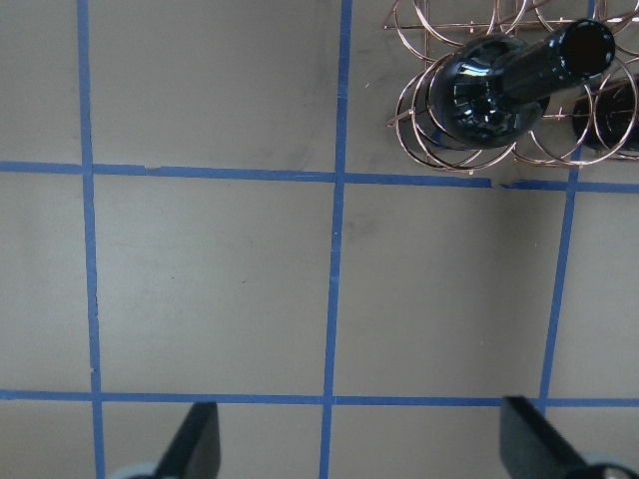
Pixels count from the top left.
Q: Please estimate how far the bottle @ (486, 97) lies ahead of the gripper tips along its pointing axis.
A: It's 12.7 centimetres.
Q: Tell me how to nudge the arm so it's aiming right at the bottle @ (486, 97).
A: I'd say 8.6 centimetres to the right and 13.3 centimetres up.
